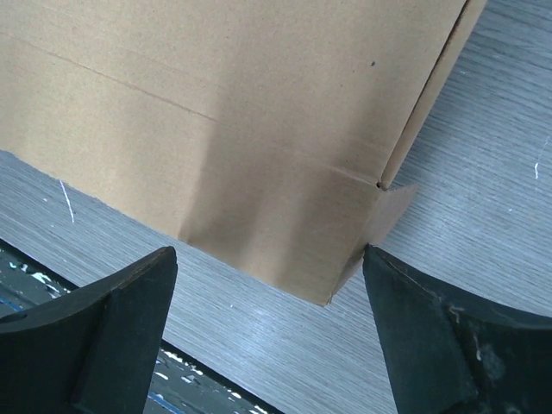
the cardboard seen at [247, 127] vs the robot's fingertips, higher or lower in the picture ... higher
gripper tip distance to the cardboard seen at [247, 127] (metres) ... 0.054
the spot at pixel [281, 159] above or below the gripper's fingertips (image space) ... above
